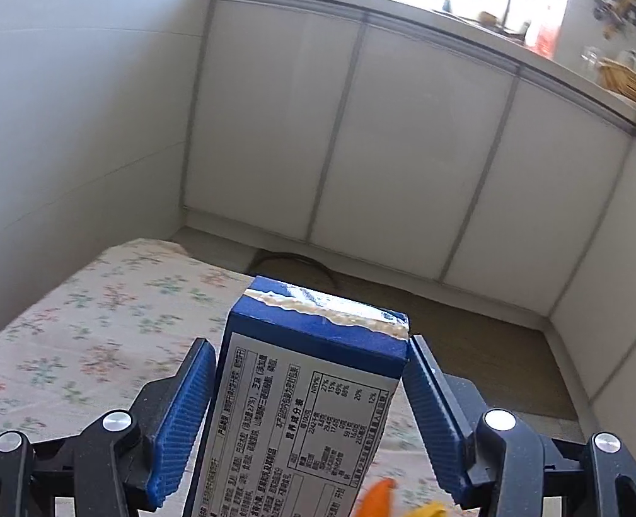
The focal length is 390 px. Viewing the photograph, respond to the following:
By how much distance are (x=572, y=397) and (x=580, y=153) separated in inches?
25.85

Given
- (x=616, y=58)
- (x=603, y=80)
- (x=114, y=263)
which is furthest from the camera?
(x=616, y=58)

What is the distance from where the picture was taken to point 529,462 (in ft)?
0.207

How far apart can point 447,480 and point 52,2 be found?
657mm

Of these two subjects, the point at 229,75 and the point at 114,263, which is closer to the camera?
the point at 114,263

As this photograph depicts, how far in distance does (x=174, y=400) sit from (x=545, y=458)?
89mm

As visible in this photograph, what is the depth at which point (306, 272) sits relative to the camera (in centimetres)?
110.9

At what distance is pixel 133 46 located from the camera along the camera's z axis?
2.018 ft

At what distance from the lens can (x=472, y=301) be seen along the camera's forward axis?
1.098 m

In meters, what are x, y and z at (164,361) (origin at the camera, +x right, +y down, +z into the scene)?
(-0.166, 0.113, 0.390)

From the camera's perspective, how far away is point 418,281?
3.623 feet

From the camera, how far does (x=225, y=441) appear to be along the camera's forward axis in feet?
0.380

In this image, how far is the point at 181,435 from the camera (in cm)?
8.5

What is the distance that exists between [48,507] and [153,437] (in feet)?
0.112

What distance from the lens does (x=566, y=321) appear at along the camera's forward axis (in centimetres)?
96.1

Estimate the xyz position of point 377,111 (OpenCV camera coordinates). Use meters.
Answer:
(0.147, -0.357, 0.894)

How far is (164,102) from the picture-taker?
0.813 metres

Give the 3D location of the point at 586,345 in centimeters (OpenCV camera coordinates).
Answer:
(70.6, 23.1, 82.8)

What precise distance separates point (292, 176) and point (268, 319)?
922mm

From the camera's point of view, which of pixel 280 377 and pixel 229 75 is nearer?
pixel 280 377

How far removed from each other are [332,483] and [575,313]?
1102 millimetres

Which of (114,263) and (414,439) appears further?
(114,263)

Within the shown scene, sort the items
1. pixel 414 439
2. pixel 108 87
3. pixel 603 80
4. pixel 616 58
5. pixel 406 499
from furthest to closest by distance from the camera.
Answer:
pixel 616 58 → pixel 603 80 → pixel 108 87 → pixel 414 439 → pixel 406 499
